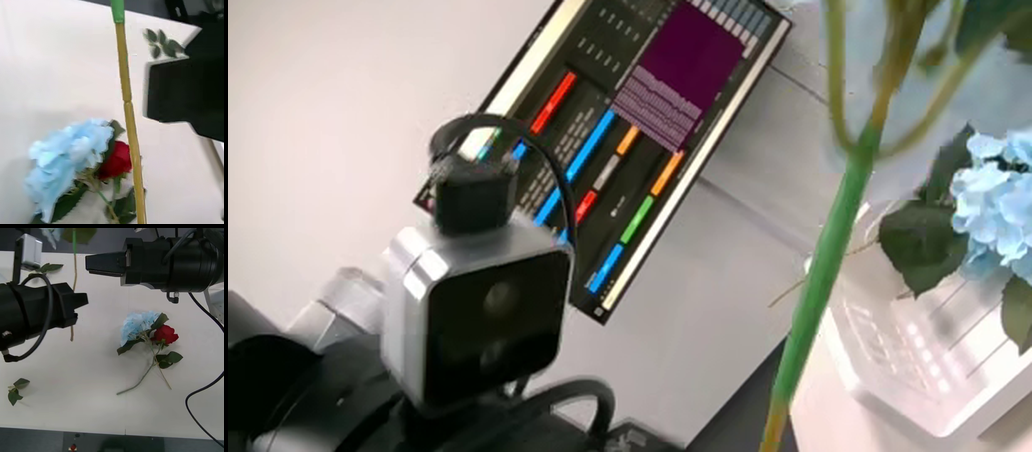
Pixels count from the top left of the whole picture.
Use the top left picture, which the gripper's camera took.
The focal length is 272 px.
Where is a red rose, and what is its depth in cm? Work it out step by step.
Location: (118, 160)
Opposite edges: (108, 158), (129, 171)
Apparent span = sqrt((129 - 108)^2 + (171 - 158)^2) = 25 px
Real span: about 4.3 cm
Depth = focal length * real span / apparent span = 272 * 4.3 / 25 = 46.8 cm
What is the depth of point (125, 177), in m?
0.529
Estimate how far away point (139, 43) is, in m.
0.735
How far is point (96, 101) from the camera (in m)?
0.567
